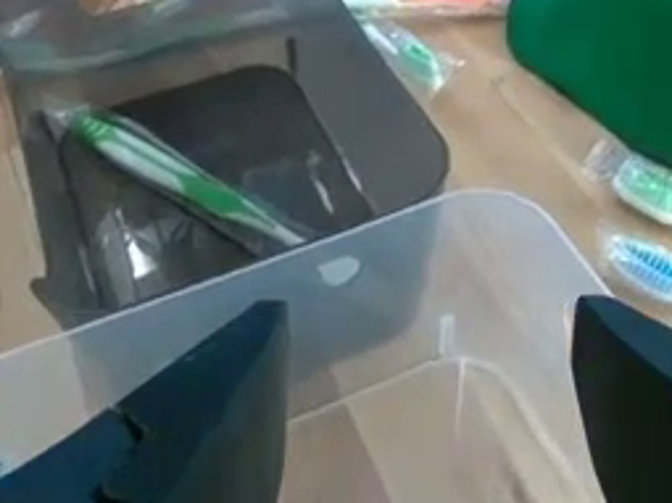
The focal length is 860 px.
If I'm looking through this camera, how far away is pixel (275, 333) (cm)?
9.4 cm
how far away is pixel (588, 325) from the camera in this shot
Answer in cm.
9.8 cm
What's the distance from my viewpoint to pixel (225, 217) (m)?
0.355 m
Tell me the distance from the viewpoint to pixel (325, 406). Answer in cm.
31.0 cm
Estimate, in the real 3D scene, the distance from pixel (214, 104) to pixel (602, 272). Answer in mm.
196 mm
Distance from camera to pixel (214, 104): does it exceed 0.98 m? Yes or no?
no
